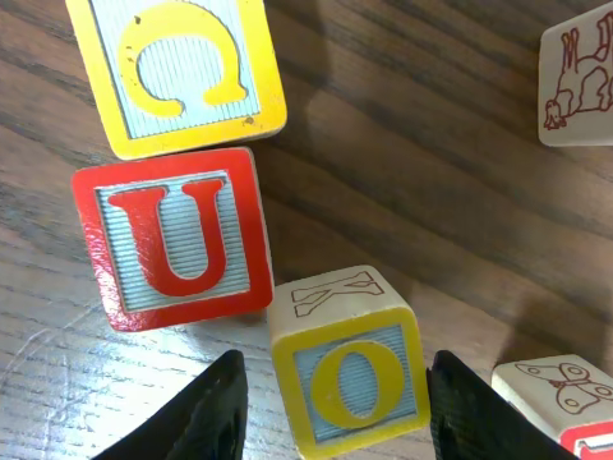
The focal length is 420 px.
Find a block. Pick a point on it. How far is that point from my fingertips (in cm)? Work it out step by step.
Where the fingertips would meet: pixel (329, 377), depth ~ 9.5 cm
Block: pixel (179, 55), depth ~ 6.7 cm
Ahead = object depth - fingertip depth = 6.7 - 9.5 = -2.8 cm
Right of the fingertips ~ -2.4 cm
Down from the fingertips ~ -6.2 cm
Straight-line distance = sqrt(ahead**2 + right**2 + down**2) = sqrt((-2.8)**2 + (-2.4)**2 + (-6.2)**2) = 7.2 cm
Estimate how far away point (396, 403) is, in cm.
8.6
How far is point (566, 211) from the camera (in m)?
0.120
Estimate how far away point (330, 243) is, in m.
0.109
